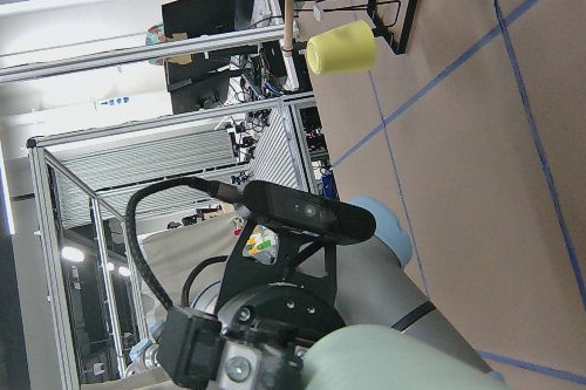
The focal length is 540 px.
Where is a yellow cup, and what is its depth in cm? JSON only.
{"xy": [343, 49], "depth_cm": 78.9}
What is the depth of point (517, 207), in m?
0.652
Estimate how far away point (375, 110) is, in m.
1.033
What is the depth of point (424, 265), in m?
0.953
